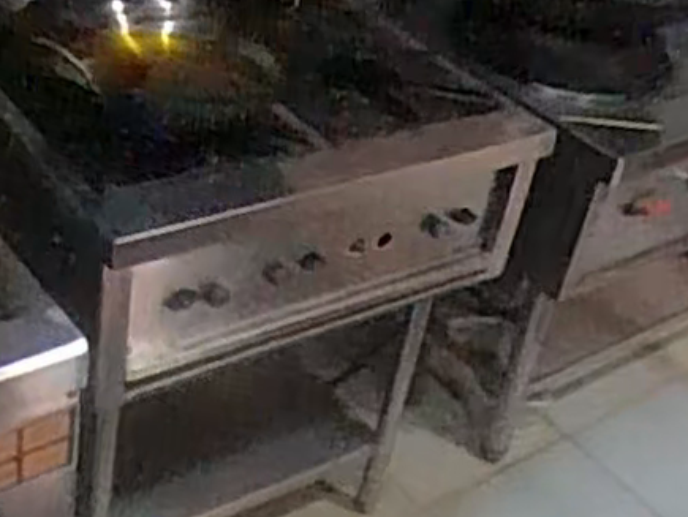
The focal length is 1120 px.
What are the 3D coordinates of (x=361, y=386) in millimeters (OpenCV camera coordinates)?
(31, 232, 2043)

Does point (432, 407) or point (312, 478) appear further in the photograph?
point (432, 407)

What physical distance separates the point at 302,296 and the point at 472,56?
118.4 centimetres

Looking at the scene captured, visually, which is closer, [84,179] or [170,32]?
[84,179]

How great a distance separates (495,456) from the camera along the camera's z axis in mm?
2241

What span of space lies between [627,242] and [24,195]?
1.21 metres

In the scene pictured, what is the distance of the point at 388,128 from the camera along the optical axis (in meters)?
1.66

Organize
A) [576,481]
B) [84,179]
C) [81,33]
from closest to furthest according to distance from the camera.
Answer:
[84,179] → [81,33] → [576,481]

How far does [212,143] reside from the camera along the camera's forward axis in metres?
1.36

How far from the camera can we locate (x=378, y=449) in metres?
2.03

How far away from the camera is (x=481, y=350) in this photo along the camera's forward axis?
2320 millimetres

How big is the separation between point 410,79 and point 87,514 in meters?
0.77

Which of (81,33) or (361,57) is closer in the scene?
(81,33)

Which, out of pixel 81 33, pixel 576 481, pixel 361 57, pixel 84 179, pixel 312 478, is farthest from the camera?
pixel 576 481

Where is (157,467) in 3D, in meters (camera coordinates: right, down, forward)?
(-0.321, 0.359, 1.923)

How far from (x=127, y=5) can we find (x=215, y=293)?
437 millimetres

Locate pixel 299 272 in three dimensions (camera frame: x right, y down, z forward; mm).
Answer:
(-60, 19, 1518)

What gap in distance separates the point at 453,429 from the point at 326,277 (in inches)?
31.06

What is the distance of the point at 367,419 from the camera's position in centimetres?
203.7

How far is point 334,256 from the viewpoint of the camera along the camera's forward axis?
1.55m

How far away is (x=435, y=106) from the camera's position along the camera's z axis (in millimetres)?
1695

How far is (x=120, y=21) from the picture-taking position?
1.51 metres

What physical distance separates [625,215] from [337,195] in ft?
2.44
